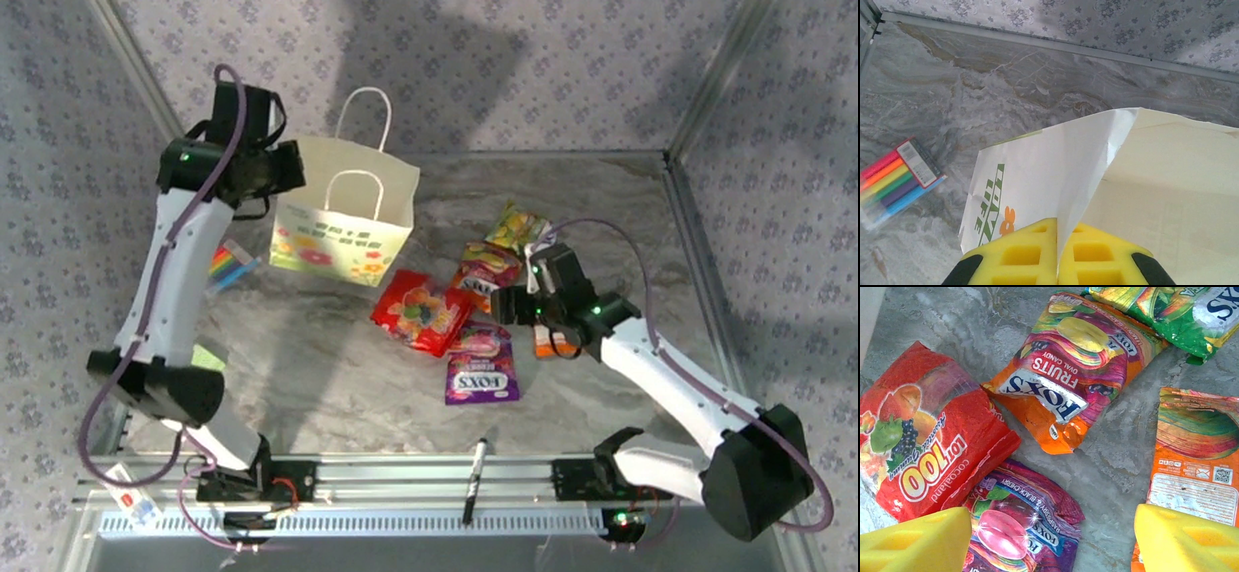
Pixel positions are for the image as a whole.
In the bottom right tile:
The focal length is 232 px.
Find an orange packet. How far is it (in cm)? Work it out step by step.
Pixel: (1074, 371)
Opposite edges: (1020, 421), (1118, 311)
Size in pixels = sqrt((1118 - 1020)**2 + (421 - 311)**2) = 147 px
True size ~ 14.5 cm
Depth = focal length * true size / size in pixels = 232 * 14.5 / 147 = 22.9 cm
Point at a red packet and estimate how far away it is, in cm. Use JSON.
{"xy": [925, 442], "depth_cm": 20.4}
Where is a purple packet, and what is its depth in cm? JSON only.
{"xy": [1020, 524], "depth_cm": 18.8}
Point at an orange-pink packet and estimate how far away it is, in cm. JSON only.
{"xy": [1195, 459], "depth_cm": 18.0}
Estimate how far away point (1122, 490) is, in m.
0.211
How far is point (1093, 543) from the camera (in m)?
0.206
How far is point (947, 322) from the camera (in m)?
0.302
